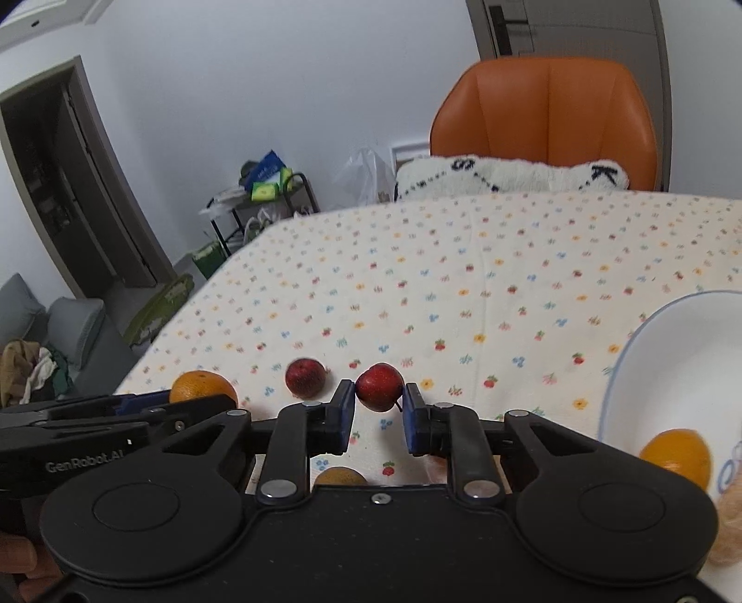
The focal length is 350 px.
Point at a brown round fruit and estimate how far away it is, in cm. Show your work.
Location: (305, 373)
Edge pixels: (284, 374), (325, 382)
Span in the image = √((325 - 284)² + (382 - 374)²) = 42 px
True span ≈ 2.6 cm
Distance = focal length · true span / span in the image = 350 · 2.6 / 42 = 21.7 cm
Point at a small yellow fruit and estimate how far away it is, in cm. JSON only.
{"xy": [336, 476], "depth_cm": 14.5}
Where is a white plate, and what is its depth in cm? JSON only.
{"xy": [676, 359], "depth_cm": 13.0}
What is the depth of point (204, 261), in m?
1.898
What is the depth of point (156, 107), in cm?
165.0
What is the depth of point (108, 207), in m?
2.012
